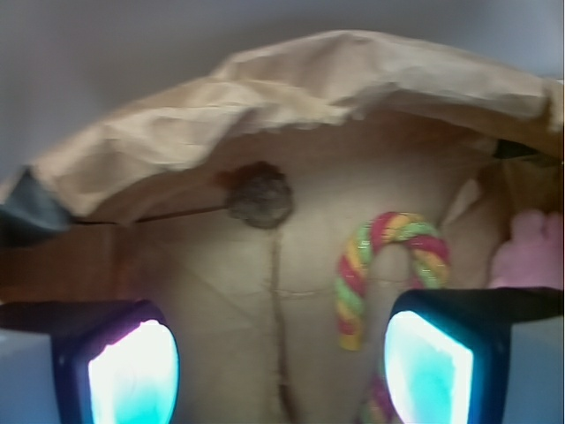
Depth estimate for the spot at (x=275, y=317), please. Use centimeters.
18.0
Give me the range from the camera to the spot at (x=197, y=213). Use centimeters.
19.3
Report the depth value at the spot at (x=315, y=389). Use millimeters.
170
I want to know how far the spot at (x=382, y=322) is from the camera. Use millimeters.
169
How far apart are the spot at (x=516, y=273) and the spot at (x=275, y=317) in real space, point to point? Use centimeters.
13.6
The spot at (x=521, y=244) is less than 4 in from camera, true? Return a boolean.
false
